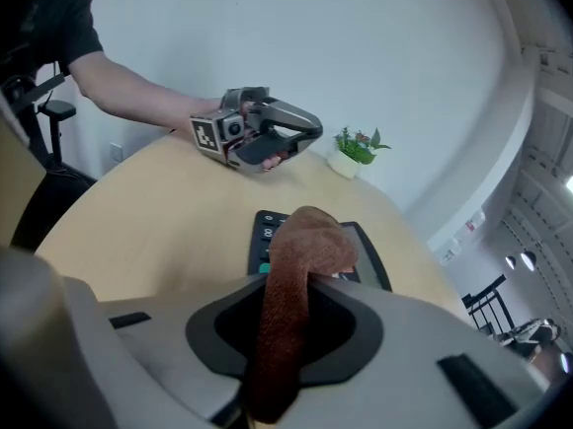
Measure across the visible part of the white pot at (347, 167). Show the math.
Real span ≈ 13.3 cm
Edges: (329, 156), (357, 173)
Span in the image = √((357 − 329)² + (173 − 156)²) = 33 px
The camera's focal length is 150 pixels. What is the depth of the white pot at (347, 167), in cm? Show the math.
Distance = focal length × real span / span in the image = 150 × 13.3 / 33 = 60.5 cm
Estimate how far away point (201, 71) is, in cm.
40.6
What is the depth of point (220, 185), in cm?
19.4
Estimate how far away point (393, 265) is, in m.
0.272
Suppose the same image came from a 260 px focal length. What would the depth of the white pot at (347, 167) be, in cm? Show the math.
Distance = focal length × real span / span in the image = 260 × 13.3 / 33 = 104.8 cm
